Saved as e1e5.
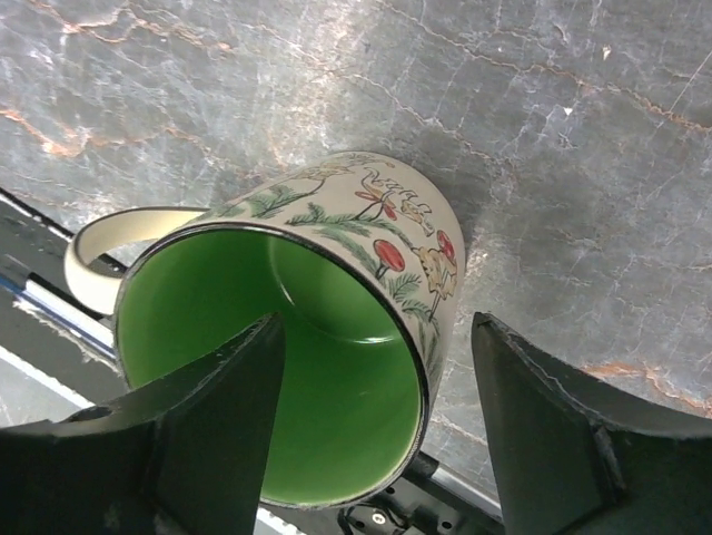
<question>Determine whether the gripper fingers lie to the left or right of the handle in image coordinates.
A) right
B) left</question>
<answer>A</answer>
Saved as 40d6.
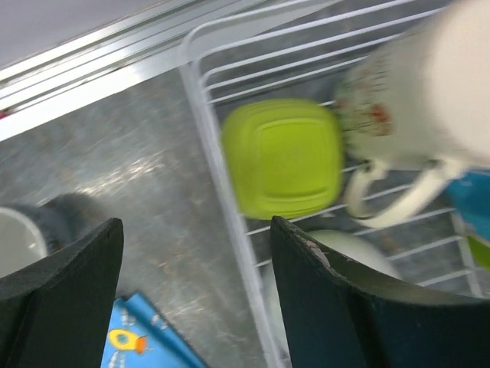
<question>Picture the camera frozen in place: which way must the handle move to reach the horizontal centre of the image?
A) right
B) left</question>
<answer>B</answer>
